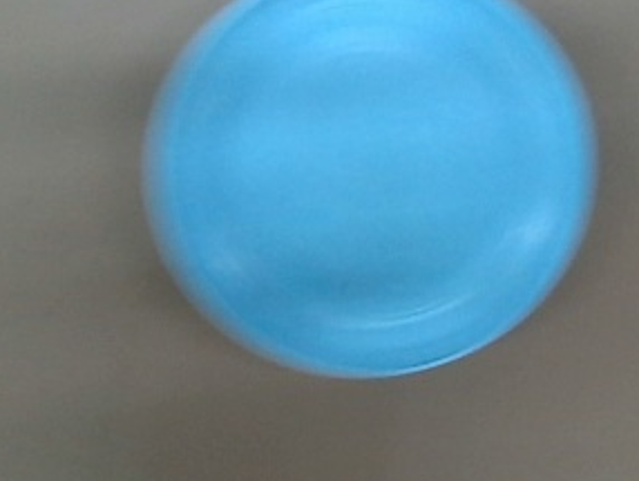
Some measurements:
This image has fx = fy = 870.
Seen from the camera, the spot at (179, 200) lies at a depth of 40 cm.
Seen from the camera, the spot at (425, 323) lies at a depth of 43 cm.
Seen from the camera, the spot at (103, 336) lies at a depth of 45 cm.
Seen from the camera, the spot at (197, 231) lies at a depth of 41 cm.
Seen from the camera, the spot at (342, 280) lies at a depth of 43 cm.
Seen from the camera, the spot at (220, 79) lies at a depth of 39 cm.
